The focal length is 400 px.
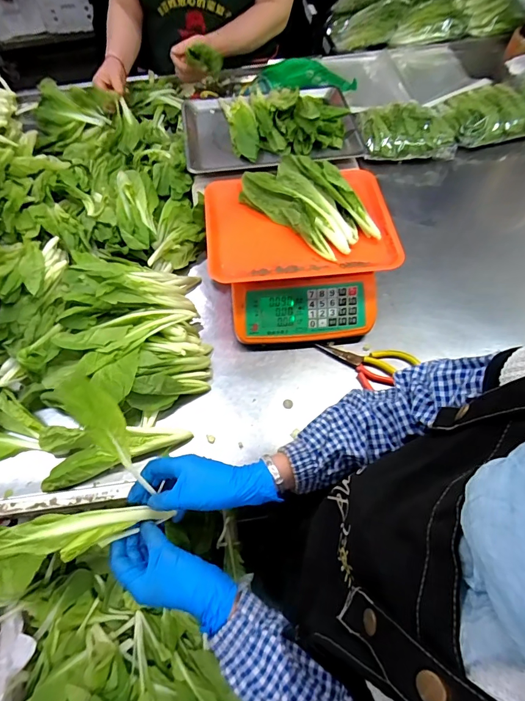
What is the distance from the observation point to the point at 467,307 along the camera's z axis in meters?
0.735

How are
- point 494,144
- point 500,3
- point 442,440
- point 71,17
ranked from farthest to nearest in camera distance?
1. point 71,17
2. point 500,3
3. point 494,144
4. point 442,440

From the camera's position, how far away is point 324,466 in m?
0.440

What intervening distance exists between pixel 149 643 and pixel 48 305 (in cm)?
58.9

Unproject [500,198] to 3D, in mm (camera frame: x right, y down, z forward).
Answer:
(590, -375, 1039)

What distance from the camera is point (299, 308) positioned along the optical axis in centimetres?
65.8

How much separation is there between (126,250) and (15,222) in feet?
0.627

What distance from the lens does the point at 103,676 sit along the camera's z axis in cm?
59.0

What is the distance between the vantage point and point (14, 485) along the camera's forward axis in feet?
1.845

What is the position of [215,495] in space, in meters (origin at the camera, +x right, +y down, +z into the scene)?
(-0.051, 0.157, 0.423)

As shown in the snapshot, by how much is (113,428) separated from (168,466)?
2.99 inches

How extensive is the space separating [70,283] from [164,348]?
0.633ft

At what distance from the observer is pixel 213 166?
75.0cm

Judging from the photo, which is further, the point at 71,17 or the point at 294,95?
the point at 71,17

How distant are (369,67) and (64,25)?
5.955ft

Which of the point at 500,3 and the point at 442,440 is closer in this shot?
the point at 442,440

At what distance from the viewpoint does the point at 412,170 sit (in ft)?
2.936

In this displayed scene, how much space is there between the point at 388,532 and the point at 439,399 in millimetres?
171

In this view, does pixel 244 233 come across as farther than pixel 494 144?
No

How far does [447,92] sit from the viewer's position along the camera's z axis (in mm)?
951

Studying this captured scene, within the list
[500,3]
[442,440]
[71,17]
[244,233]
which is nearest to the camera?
[442,440]

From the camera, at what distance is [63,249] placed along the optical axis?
68.2cm

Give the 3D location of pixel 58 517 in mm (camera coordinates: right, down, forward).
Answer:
(-210, 172, 392)
